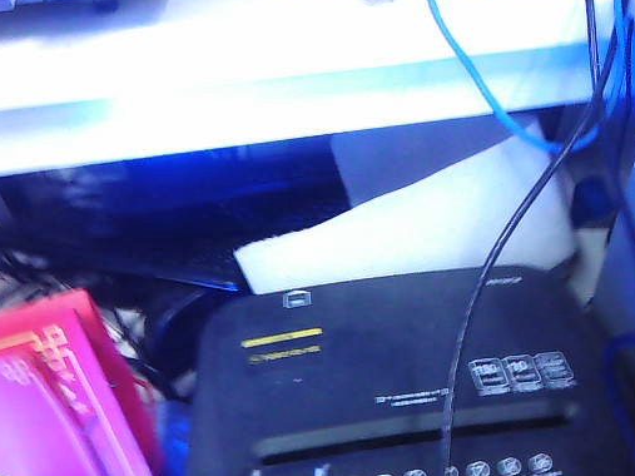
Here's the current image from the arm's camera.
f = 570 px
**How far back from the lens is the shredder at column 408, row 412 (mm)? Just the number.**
413

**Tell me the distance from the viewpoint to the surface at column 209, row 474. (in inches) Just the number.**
15.5

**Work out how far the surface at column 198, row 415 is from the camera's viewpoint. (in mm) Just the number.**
432

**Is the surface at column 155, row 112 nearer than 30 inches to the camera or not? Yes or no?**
Yes

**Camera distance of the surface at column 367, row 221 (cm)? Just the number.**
52.9

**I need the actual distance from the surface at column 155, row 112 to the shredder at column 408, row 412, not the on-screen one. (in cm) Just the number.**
28.8

